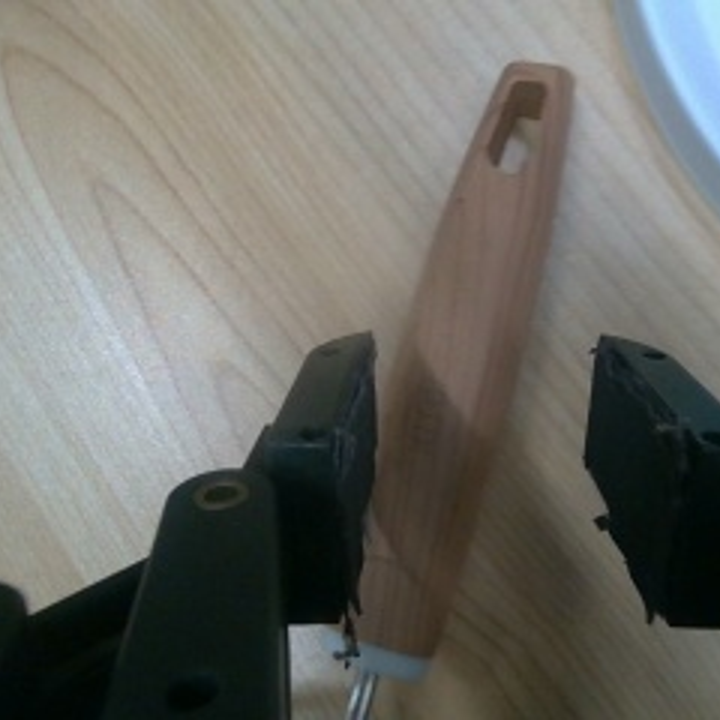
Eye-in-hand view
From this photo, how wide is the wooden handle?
Somewhere near 0.023 meters.

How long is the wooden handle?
Roughly 0.117 meters.

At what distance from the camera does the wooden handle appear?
I'd estimate 0.118 meters.

